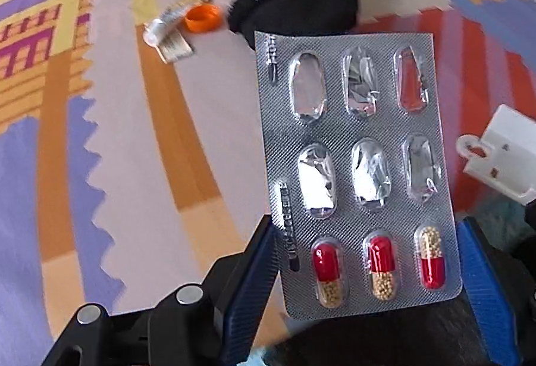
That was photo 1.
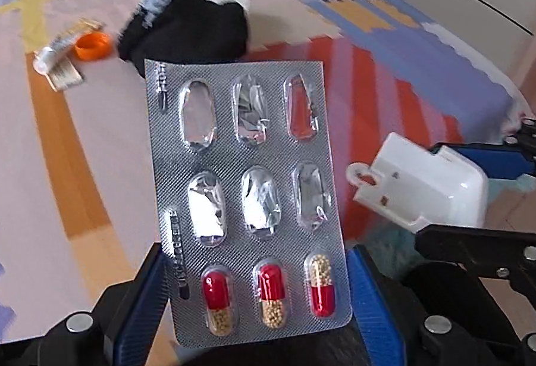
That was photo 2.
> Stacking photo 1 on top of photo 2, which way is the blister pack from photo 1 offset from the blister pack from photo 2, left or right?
right
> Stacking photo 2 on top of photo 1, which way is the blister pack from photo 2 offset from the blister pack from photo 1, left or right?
left
